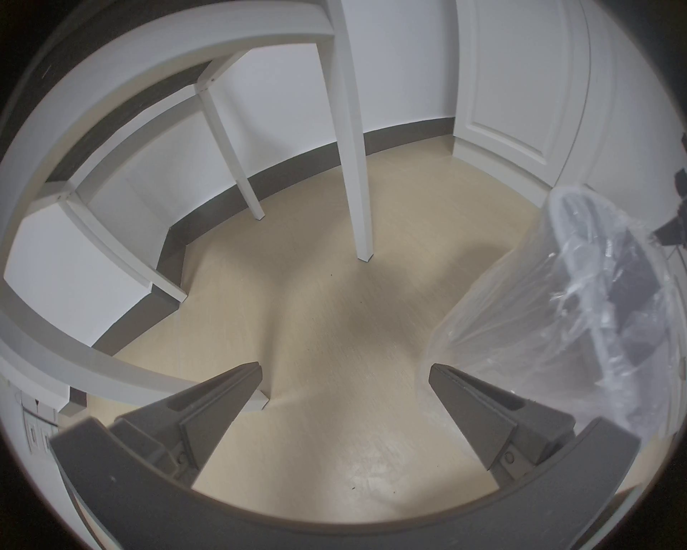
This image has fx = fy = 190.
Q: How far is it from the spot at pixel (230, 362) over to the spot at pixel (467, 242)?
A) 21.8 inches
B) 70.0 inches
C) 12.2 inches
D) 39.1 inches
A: A) 21.8 inches
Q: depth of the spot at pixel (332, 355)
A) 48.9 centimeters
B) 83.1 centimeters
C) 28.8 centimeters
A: C) 28.8 centimeters
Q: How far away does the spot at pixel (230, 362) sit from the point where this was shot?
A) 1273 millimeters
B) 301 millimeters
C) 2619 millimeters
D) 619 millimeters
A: B) 301 millimeters
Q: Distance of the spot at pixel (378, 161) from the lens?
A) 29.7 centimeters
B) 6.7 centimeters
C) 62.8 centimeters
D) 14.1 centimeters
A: C) 62.8 centimeters
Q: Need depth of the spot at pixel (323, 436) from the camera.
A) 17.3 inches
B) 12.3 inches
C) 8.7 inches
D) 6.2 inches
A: C) 8.7 inches
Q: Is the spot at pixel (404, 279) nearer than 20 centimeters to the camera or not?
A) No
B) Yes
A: A) No
